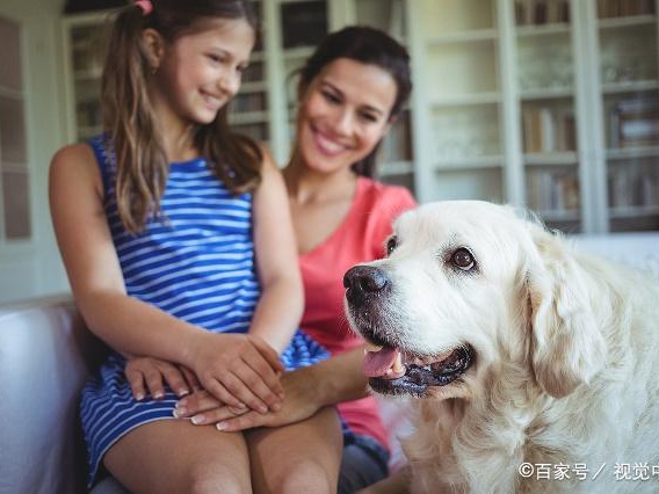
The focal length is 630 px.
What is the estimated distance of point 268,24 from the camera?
4.44 m

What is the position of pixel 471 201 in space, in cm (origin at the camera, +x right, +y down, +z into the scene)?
(22, -7, 99)

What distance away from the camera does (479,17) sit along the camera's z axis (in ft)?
14.4

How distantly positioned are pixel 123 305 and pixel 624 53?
13.3 feet

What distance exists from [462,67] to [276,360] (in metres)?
3.83

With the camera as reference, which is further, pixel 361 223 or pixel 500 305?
pixel 361 223

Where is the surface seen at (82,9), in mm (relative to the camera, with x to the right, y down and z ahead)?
(-1872, -1801, 4759)

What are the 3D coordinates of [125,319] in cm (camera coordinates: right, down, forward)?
(-36, 13, 111)

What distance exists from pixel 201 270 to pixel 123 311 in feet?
0.64

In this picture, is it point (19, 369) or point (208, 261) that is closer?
point (19, 369)

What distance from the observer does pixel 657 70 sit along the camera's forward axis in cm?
412

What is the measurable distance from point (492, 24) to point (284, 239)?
11.7ft

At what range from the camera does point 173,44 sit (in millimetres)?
1337

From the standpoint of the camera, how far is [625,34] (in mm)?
4148

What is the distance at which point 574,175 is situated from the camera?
428 centimetres

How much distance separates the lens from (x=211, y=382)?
103cm

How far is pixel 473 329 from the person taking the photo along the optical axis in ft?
3.01

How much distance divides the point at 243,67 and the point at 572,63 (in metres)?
3.43

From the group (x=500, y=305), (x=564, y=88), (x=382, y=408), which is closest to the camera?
(x=500, y=305)

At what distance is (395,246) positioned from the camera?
1.07m

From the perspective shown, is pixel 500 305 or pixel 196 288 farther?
pixel 196 288

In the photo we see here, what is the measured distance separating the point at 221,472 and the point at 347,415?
0.49 meters

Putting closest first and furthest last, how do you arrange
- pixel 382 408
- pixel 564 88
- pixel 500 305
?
pixel 500 305
pixel 382 408
pixel 564 88
